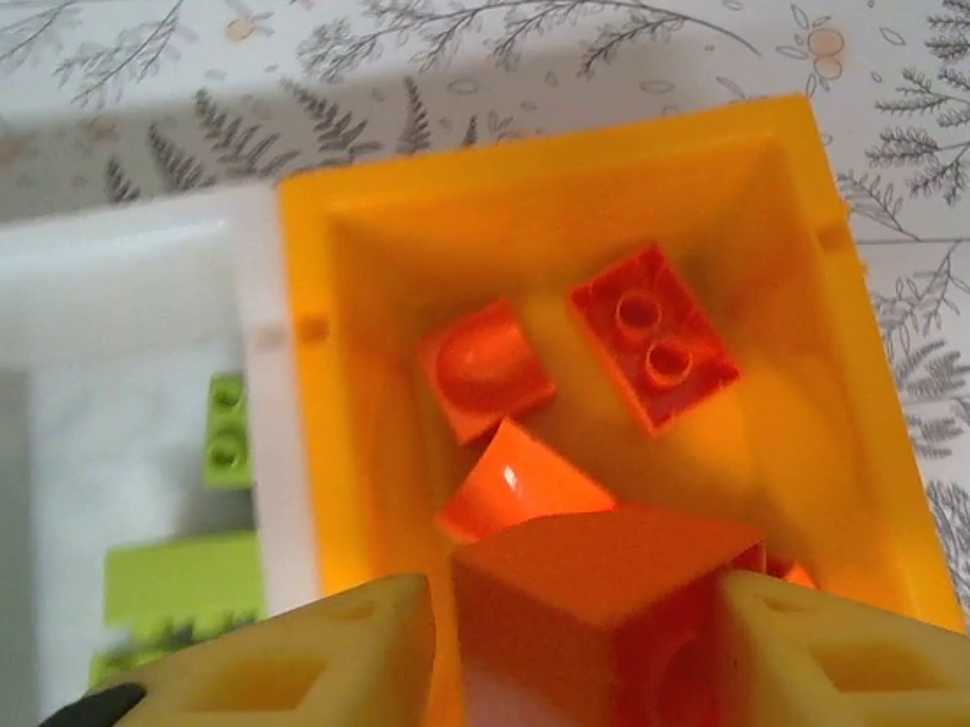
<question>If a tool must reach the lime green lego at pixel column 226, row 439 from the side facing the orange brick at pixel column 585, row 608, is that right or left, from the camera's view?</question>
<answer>Right</answer>
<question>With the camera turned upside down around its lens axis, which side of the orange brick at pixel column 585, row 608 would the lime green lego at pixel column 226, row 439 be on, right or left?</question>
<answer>Right</answer>
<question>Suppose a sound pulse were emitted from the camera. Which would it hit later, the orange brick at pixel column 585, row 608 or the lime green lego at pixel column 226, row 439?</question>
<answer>The lime green lego</answer>
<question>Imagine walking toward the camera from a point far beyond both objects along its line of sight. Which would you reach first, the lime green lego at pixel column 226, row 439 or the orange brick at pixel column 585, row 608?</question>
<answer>The lime green lego</answer>
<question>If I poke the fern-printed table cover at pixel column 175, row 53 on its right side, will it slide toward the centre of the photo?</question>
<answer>No</answer>
